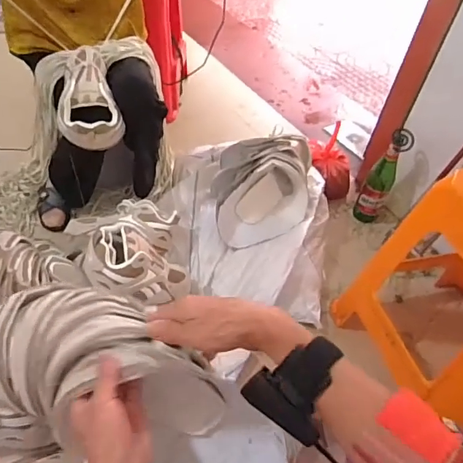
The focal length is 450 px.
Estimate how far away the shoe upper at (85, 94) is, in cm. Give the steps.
Edge pixels: (73, 50), (103, 150)
Physical size ≈ 24.0 cm
Size in the image = √((103 − 73)² + (150 − 50)²) = 104 px
Distance = focal length × physical size / size in the image = 450 × 24.0 / 104 = 103.8 cm
